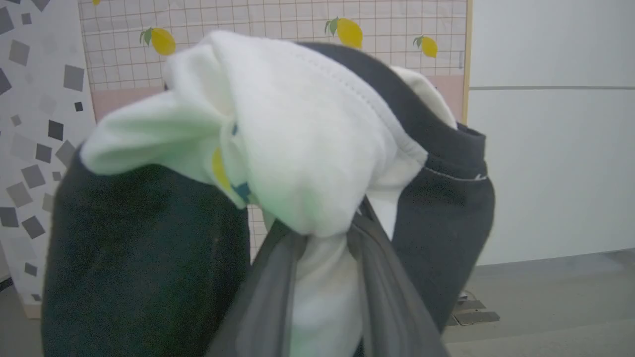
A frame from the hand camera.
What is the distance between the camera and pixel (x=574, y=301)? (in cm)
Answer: 94.3 cm
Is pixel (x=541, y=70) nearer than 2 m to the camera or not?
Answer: yep
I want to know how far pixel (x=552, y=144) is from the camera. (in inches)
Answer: 37.7 in
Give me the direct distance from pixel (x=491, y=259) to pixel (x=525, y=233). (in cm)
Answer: 18.6 cm
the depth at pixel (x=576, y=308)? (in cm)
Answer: 91.0 cm
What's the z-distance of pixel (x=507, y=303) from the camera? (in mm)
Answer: 962 mm
